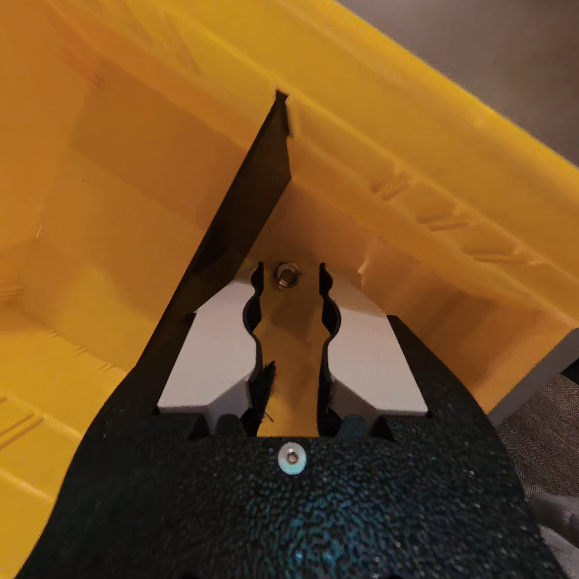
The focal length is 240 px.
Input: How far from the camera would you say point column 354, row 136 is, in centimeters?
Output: 7.6
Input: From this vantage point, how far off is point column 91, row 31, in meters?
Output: 0.121
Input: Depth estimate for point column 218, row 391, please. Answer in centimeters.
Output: 6.6
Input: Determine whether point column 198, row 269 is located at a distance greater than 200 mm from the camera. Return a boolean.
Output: False
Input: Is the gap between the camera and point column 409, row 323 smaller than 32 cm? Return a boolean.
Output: True
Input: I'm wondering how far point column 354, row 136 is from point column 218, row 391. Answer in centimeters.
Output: 8.6
